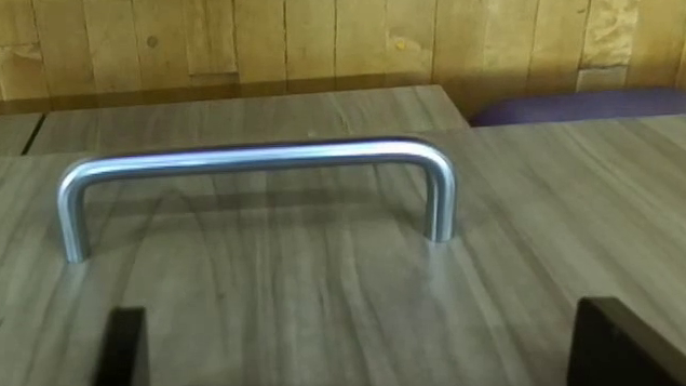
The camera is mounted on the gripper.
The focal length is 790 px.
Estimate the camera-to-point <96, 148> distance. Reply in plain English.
Point <96, 148> is at a depth of 751 mm.
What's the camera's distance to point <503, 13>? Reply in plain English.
From where the picture was taken, point <503, 13> is about 1011 mm away.
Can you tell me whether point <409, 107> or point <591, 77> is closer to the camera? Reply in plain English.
In the comparison between point <409, 107> and point <591, 77>, the closer to the camera is point <409, 107>.
